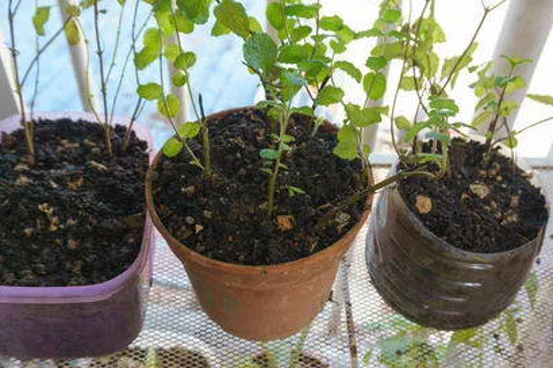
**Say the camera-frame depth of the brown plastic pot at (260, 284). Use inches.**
20.1 inches.

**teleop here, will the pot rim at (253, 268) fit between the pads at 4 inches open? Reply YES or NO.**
NO.

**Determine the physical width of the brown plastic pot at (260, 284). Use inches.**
5.9 inches.

